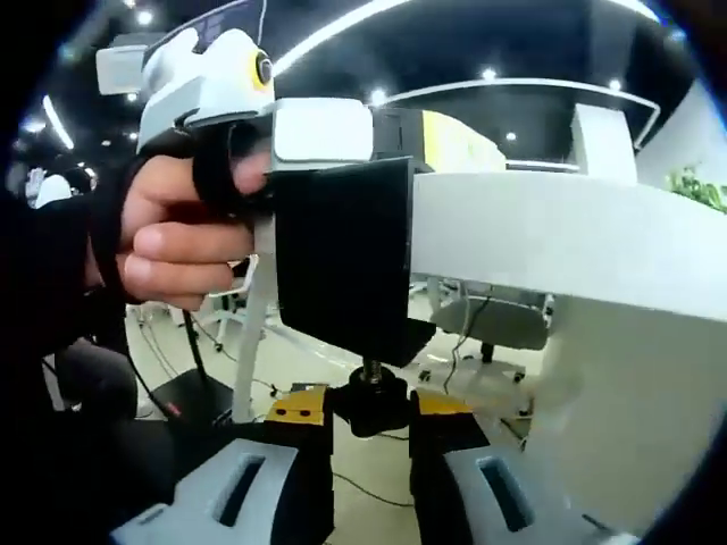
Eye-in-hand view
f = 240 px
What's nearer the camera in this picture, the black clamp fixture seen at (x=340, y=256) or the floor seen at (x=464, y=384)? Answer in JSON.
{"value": "black clamp fixture"}
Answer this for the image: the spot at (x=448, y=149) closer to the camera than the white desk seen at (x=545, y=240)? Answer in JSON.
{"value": false}
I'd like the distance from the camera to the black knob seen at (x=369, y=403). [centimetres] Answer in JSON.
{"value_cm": 9.2}
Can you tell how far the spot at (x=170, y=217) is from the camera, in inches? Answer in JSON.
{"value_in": 3.1}
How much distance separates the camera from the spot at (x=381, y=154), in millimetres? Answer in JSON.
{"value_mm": 74}
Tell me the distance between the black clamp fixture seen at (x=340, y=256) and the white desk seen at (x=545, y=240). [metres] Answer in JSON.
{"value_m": 0.050}
